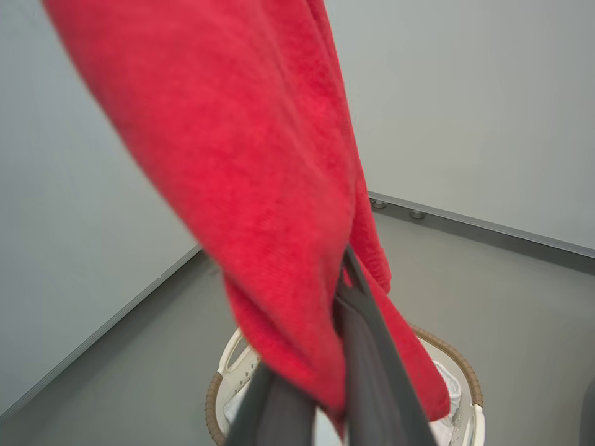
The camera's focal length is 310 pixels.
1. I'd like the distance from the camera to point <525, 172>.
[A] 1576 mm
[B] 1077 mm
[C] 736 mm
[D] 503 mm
D
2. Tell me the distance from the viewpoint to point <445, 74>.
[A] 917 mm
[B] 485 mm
B
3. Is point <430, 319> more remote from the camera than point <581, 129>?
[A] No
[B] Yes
B
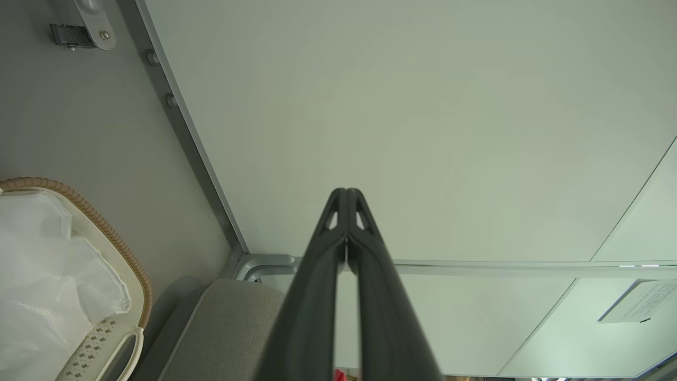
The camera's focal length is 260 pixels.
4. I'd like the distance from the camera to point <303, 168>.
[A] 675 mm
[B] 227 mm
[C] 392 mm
A
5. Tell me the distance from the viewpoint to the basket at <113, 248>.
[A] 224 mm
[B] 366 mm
B
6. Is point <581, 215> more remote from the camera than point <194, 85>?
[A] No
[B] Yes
B
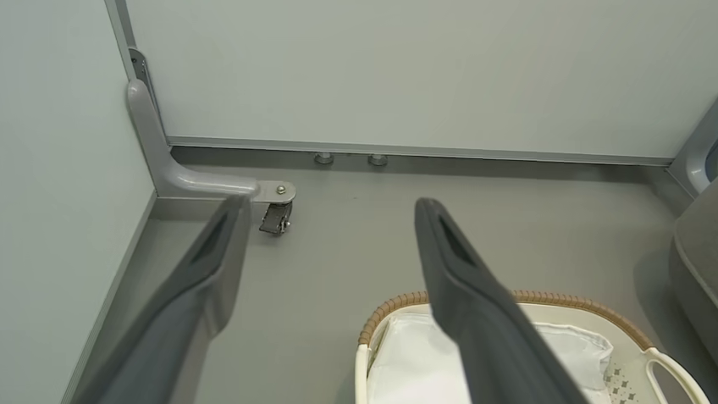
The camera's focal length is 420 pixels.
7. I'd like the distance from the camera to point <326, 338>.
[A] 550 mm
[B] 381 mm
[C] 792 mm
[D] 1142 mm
A
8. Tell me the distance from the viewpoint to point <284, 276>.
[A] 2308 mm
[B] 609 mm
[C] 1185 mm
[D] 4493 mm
B
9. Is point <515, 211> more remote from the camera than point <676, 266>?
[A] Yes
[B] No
A
